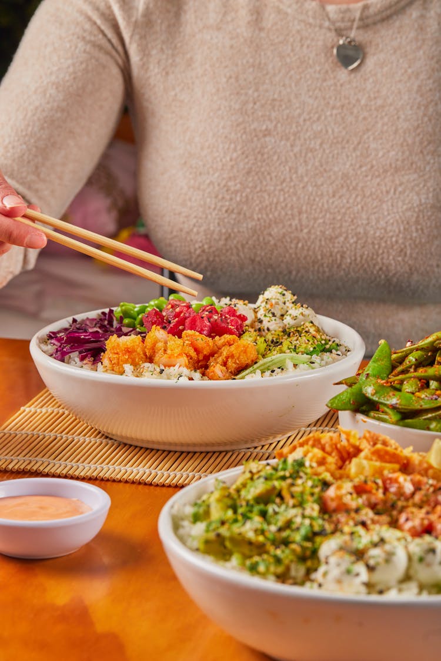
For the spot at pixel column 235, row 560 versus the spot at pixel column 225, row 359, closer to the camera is the spot at pixel column 235, row 560.
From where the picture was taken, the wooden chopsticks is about 79.1 cm away.
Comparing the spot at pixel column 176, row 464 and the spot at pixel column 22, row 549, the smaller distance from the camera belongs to the spot at pixel column 22, row 549.
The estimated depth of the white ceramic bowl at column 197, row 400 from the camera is 70.8 cm.
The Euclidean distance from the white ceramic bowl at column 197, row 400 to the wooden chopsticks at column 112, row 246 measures 14.4 cm.
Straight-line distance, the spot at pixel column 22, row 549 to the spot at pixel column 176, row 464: 14.7 cm.
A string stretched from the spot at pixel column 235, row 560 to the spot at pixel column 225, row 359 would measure 23.3 cm.
